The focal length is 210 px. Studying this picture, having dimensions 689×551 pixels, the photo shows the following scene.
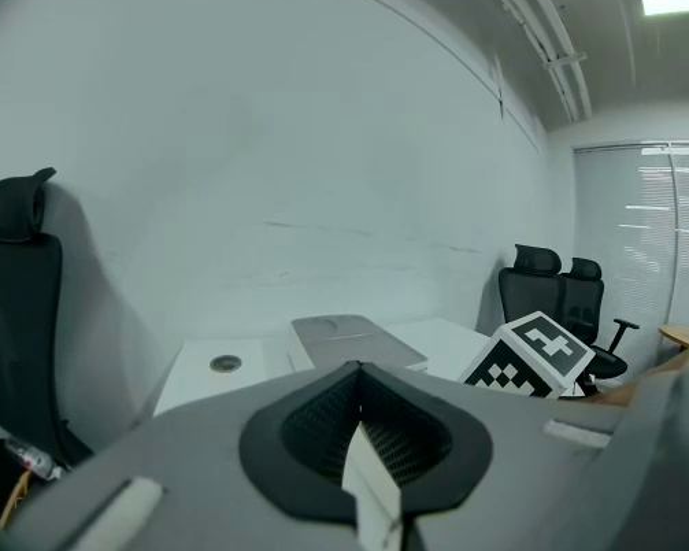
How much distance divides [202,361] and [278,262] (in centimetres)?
30.5

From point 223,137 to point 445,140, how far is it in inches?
33.44

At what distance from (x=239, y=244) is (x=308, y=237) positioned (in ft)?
0.614

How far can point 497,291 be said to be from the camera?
1.118 metres

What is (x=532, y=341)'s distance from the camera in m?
0.108

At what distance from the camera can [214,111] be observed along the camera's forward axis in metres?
0.399

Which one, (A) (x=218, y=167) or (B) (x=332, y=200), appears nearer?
(A) (x=218, y=167)

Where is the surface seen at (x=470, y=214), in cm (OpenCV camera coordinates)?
(61.1, -29.4, 87.3)

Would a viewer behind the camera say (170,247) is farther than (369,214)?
No

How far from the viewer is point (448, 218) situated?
0.806m

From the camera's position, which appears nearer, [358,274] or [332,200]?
[332,200]

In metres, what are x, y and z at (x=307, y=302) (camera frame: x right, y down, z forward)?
(-0.109, 0.079, 0.603)

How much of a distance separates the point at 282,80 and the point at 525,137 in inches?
74.31

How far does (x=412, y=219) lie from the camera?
72.0 cm

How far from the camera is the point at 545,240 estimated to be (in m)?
1.528

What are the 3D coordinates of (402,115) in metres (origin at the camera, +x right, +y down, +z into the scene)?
(0.206, -0.594, 0.625)

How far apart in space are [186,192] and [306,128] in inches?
14.28

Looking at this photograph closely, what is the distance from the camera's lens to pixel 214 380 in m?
0.353

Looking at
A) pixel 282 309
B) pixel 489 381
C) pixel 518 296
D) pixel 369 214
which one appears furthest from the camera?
pixel 518 296

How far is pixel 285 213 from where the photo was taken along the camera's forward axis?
1.753 ft

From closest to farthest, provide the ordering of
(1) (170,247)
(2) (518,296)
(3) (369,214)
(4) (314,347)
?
(4) (314,347), (1) (170,247), (3) (369,214), (2) (518,296)

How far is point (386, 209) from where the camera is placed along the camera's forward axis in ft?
2.183

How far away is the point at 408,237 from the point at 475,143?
71.2 centimetres
